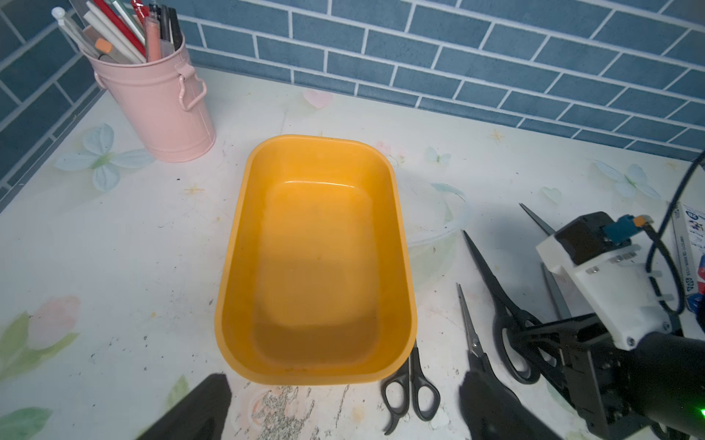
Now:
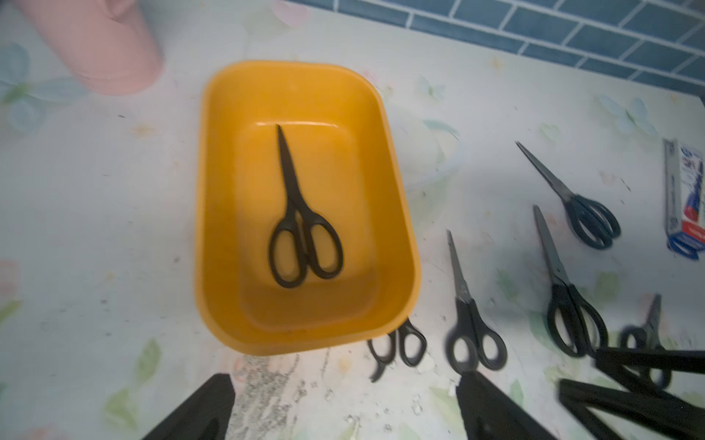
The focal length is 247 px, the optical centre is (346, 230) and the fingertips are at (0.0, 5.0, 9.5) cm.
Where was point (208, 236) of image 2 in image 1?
[232, 276]
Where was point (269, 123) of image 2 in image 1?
[297, 182]
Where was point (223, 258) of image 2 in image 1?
[242, 295]
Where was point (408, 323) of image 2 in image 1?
[420, 374]
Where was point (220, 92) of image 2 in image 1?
[260, 159]
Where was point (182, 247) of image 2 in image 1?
[215, 290]
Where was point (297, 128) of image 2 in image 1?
[320, 186]
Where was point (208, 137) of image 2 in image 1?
[248, 196]
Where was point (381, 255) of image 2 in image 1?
[384, 304]
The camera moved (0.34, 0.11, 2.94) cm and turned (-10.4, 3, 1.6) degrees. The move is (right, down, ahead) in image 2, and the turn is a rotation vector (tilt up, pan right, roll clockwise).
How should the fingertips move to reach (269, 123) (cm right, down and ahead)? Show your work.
Match in image 1: (297, 182)
Lens distortion: small, but non-square pixels can throw off triangulation
Estimated depth ≈ 28.1 cm
Right of the camera ≈ -8.7 cm
Down from the camera ≈ -11.4 cm
Offset = (right, down, depth) - fingertips = (-8.7, -11.4, 28.1) - (0.0, 5.0, 9.5) = (-8.7, -16.4, 18.6) cm
Between the fingers? no
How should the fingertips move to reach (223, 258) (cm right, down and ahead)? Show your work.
Match in image 1: (242, 295)
Lens distortion: small
With the camera's turn undone = (242, 295) rotated by (10.4, -3, -1.6) degrees = (231, 253)
Parallax in x = 231 - 223 = 8 px, too small to triangulate
Estimated depth ≈ 20.2 cm
Right of the camera ≈ -10.0 cm
Down from the camera ≈ 2.1 cm
Offset = (right, down, depth) - fingertips = (-10.0, 2.1, 20.2) - (0.0, 5.0, 9.5) = (-10.0, -2.9, 10.7) cm
Between the fingers? no
